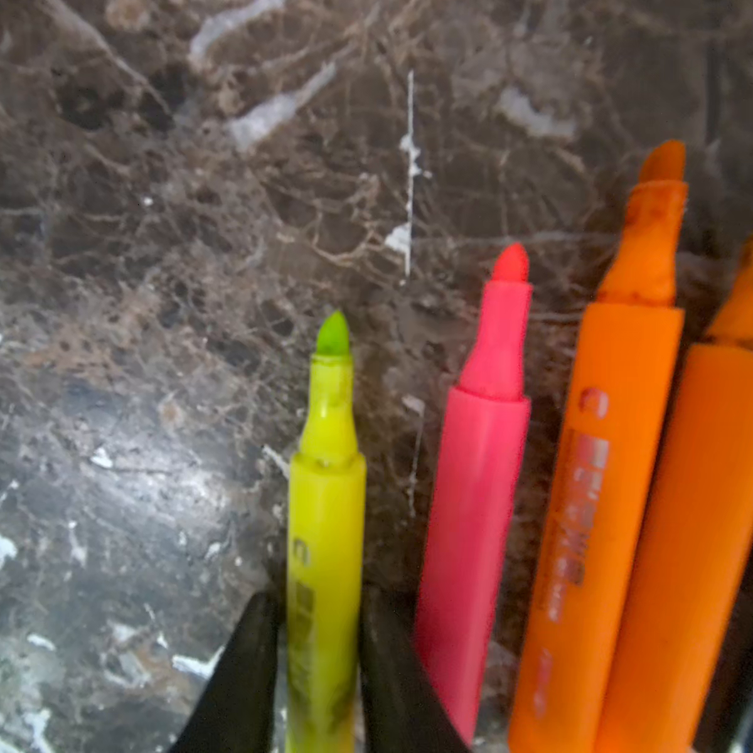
How much should the claw move across and up or down to aim at the yellow pen near (329, 461) in centimetres? Right by 0.2 cm, then up by 3.9 cm.
Estimate the sideways and vertical offset of the pink pen near (488, 409) from the gripper's line of sight. I need it in centimetres. Right by 3.0 cm, then up by 4.9 cm.
Find the depth of the yellow pen near (329, 461). I need it in centimetres. 7.8 cm.
